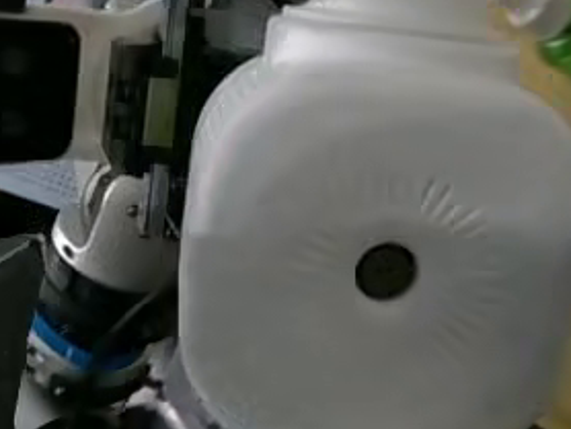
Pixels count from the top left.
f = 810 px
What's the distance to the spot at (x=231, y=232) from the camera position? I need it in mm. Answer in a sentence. The spot at (x=231, y=232) is at a depth of 99 mm.
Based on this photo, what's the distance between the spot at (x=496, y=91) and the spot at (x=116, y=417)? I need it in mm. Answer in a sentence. Going straight from the spot at (x=496, y=91) to the spot at (x=116, y=417) covers 347 mm.
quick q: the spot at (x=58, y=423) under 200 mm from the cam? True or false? false
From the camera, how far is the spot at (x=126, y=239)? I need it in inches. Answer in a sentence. The distance from the camera to the spot at (x=126, y=239) is 13.2 in.
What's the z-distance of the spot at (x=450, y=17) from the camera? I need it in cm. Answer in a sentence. The spot at (x=450, y=17) is at a depth of 10.1 cm.
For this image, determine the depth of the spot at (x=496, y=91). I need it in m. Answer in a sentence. The spot at (x=496, y=91) has a depth from the camera of 0.097 m.
